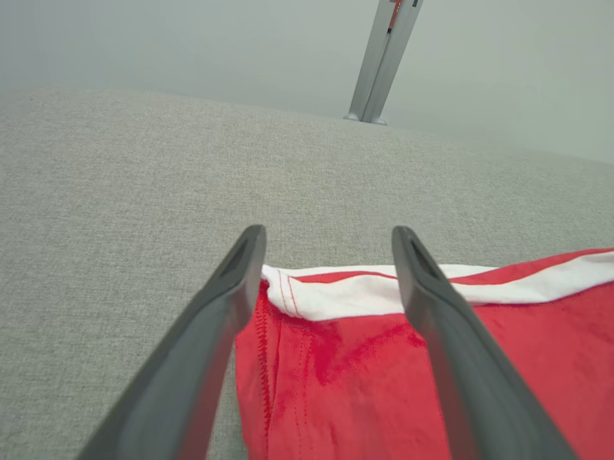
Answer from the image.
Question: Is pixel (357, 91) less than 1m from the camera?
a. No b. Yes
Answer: b

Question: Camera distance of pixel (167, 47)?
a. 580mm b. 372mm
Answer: a

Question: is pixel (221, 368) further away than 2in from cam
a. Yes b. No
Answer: a

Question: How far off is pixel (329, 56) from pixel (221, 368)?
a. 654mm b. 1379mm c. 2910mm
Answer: a

